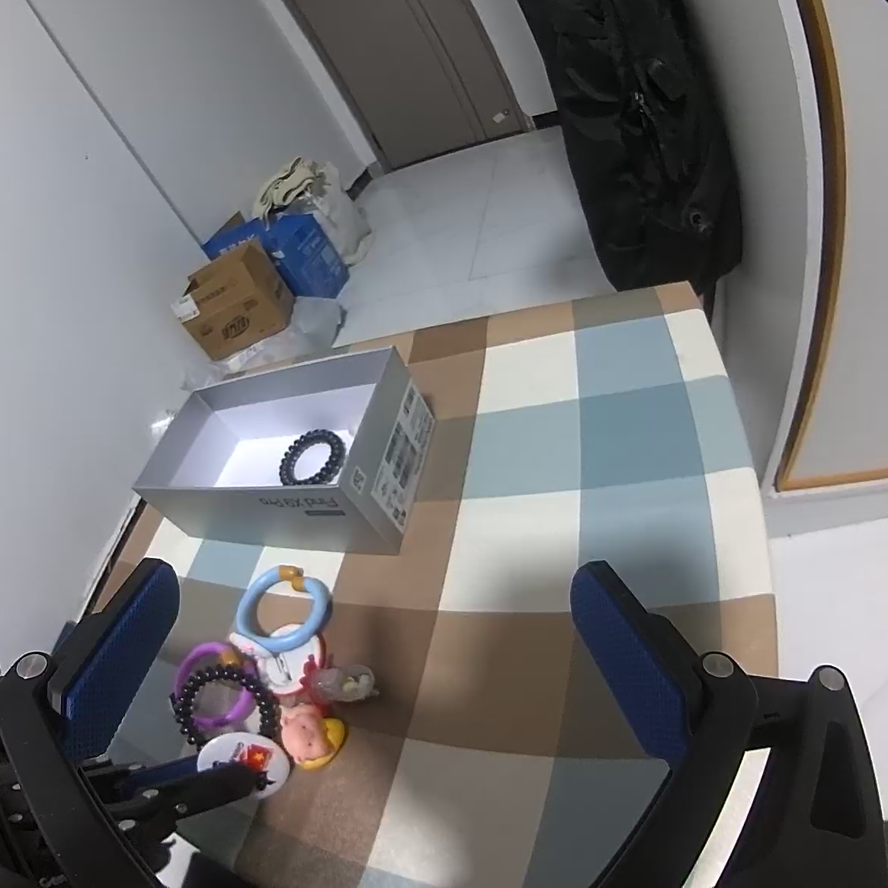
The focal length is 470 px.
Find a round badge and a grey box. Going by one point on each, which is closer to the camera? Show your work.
Round badge: pixel (264, 755), depth ≈ 17.0 cm
Grey box: pixel (213, 435), depth ≈ 35.8 cm
Compare the depths: 17.0 < 35.8
Closer to the camera: round badge
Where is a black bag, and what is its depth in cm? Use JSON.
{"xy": [650, 160], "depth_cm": 31.1}
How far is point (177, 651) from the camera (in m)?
0.254
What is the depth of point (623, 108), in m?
0.286
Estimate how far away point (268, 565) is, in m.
0.274
